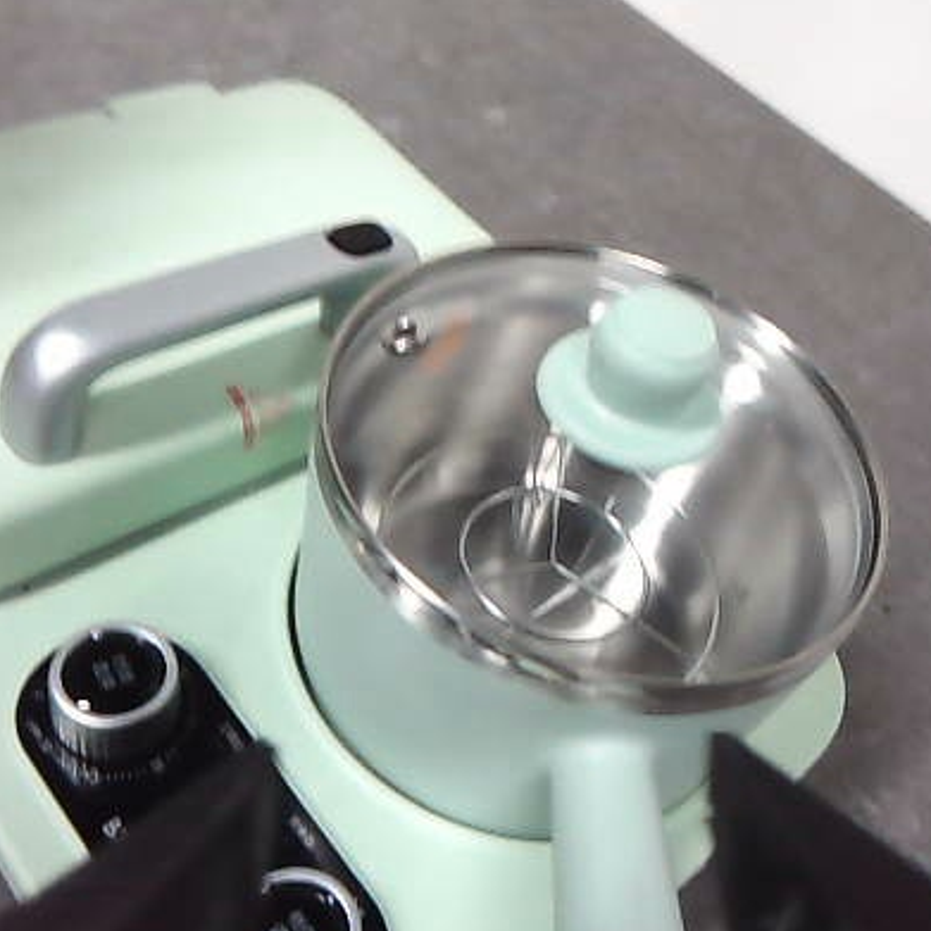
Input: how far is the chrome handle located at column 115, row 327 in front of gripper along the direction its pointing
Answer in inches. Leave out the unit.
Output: 7.4
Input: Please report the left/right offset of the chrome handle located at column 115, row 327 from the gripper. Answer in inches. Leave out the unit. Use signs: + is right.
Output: -4.0
